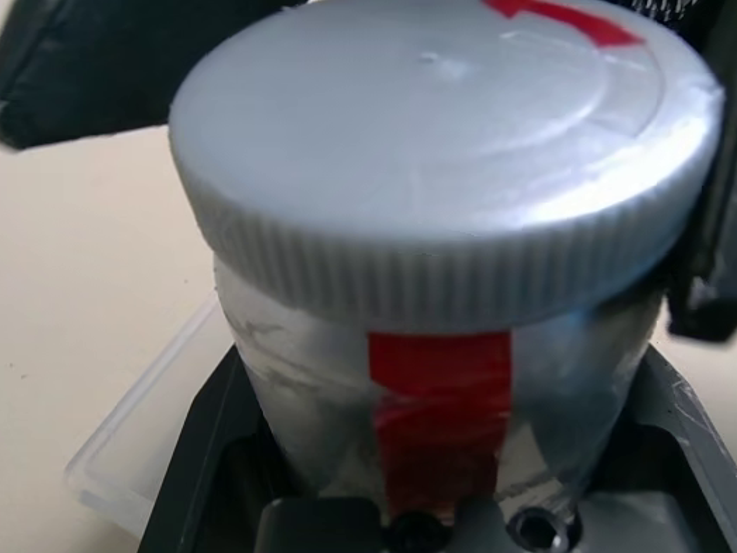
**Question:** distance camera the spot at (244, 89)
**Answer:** In camera coordinates, the spot at (244, 89) has a depth of 2.5 inches.

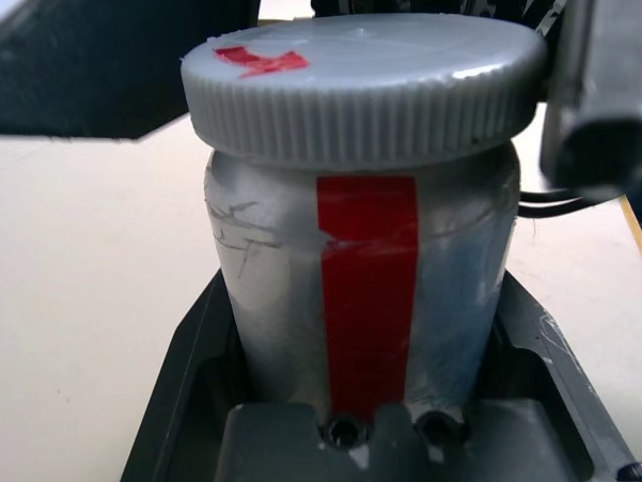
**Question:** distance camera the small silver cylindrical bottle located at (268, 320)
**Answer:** In camera coordinates, the small silver cylindrical bottle located at (268, 320) has a depth of 3.0 inches.

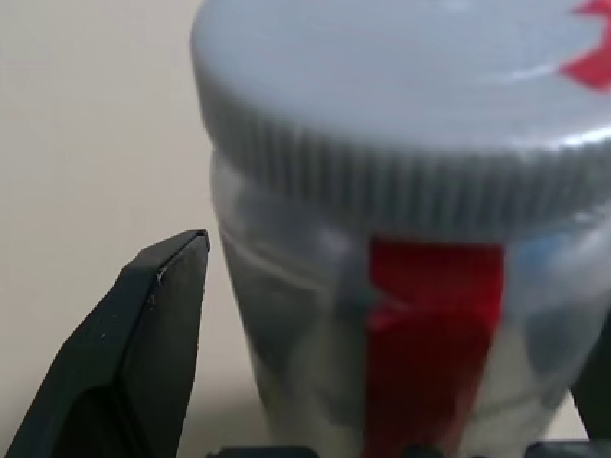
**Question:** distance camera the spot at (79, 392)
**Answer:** In camera coordinates, the spot at (79, 392) has a depth of 3.0 inches.

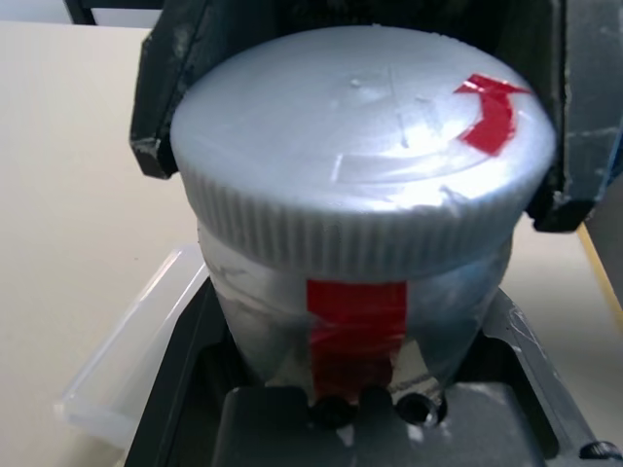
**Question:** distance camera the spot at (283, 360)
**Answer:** In camera coordinates, the spot at (283, 360) has a depth of 2.8 inches.

